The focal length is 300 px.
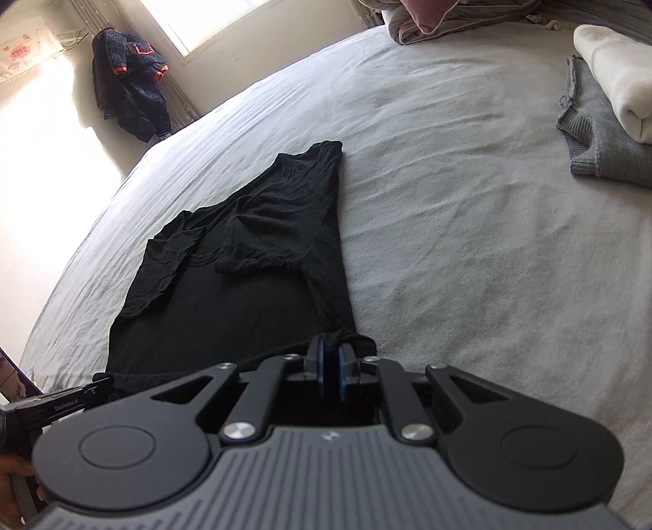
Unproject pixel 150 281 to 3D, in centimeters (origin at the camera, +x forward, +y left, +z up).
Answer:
(36.2, 24.1, -1.4)

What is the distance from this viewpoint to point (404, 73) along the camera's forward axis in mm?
425

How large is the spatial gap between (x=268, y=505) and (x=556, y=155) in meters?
0.280

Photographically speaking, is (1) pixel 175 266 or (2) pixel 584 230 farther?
(1) pixel 175 266

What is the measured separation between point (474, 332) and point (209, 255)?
28.5 cm

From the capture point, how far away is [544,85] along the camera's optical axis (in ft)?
0.778

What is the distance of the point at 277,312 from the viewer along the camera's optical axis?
21.7cm

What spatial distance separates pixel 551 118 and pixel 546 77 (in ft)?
0.372

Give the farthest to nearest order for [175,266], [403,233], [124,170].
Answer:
[124,170], [175,266], [403,233]

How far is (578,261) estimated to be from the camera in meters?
0.133

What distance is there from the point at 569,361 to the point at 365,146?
28.9cm

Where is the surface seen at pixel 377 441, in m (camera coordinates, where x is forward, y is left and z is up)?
(0.052, -0.010, -0.033)

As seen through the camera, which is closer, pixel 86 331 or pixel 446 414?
pixel 446 414

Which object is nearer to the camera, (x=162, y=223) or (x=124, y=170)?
(x=162, y=223)

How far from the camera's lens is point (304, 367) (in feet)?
0.348

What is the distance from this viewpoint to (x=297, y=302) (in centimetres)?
21.5

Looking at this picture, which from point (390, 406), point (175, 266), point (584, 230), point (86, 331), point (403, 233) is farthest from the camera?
point (86, 331)

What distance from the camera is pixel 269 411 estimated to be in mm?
64

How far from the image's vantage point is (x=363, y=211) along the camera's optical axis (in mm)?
252

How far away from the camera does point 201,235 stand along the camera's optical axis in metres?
0.378

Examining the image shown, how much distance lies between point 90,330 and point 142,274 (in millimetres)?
184

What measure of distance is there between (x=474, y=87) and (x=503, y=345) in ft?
1.074

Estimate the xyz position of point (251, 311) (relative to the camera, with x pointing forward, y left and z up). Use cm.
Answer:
(23.2, 6.1, -3.2)
